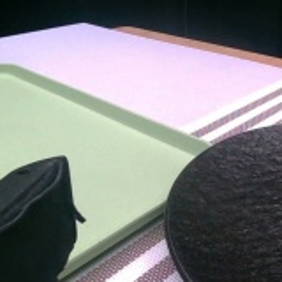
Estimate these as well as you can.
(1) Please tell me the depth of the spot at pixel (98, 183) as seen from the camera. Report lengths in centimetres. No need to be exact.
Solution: The depth is 28 cm.
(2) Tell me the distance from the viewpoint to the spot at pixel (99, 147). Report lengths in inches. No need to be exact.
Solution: 13 in.
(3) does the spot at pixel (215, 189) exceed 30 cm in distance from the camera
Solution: Nope
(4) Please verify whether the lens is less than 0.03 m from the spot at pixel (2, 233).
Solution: Nope
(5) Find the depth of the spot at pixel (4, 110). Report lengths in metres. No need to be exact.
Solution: Approximately 0.41 m.
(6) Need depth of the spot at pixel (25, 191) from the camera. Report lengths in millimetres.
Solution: I'd estimate 80 mm.
